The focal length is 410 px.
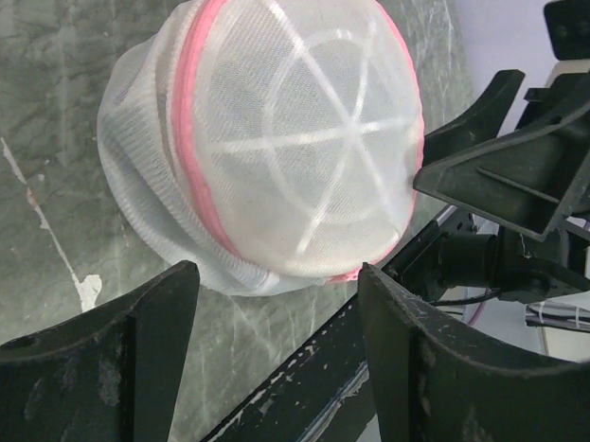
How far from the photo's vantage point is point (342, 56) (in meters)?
0.188

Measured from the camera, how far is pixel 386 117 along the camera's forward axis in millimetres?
208

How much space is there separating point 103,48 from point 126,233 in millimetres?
110

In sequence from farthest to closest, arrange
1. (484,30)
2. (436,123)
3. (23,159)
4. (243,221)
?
(484,30), (436,123), (23,159), (243,221)

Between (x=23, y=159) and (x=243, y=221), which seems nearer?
(x=243, y=221)

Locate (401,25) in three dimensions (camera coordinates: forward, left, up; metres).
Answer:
(0.477, -0.124, 0.229)

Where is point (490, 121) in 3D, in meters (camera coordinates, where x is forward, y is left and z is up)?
(0.287, -0.137, 0.070)

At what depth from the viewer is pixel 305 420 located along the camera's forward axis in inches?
13.28

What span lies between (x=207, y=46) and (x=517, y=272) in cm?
36.7

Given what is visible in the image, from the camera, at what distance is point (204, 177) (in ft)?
0.565

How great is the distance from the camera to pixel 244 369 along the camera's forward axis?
0.300m

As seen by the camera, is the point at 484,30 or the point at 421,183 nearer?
the point at 421,183

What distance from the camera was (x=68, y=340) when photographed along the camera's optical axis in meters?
0.077

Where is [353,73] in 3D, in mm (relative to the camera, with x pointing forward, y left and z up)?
(192, -28, 69)

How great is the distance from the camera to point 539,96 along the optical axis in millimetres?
277

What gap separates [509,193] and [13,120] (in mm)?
271

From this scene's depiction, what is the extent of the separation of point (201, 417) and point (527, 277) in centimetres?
32.4

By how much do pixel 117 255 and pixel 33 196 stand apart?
5.4cm

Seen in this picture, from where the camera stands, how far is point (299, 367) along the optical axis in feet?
1.106

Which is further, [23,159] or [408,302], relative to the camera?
[23,159]

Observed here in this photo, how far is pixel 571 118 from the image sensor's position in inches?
8.62

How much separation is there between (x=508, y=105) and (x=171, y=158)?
9.44 inches

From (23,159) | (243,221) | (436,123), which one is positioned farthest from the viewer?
(436,123)
